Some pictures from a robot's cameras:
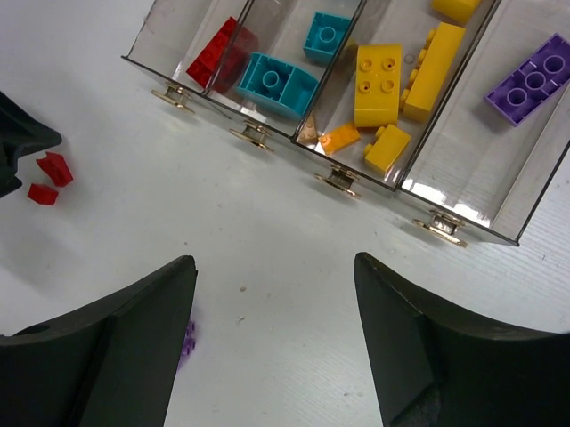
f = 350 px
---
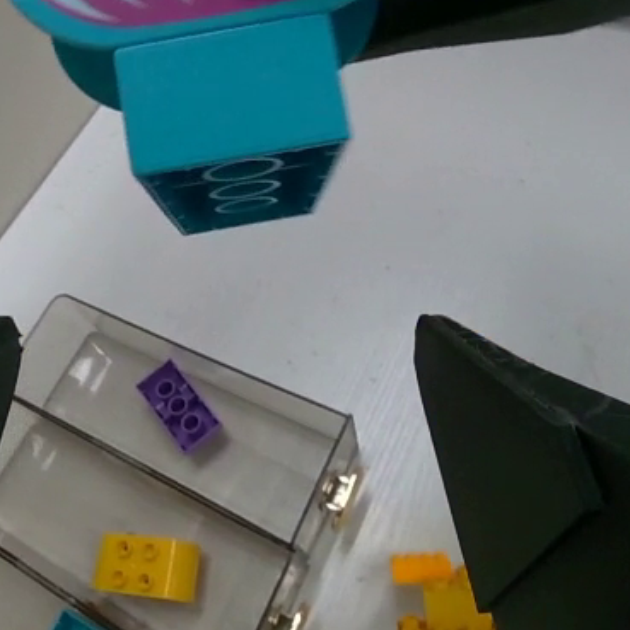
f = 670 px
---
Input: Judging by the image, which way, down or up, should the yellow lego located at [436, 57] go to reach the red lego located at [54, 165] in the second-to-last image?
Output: down
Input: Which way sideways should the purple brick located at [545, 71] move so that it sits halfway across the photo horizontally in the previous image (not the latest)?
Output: left
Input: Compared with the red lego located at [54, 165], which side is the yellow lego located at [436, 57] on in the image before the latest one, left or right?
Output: right
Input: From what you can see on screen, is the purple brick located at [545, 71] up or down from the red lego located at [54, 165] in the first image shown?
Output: up
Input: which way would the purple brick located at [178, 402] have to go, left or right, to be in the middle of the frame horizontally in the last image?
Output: right
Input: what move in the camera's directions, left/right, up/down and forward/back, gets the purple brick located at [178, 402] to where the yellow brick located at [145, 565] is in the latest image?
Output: left 1.2 cm / down 7.8 cm / back 7.4 cm
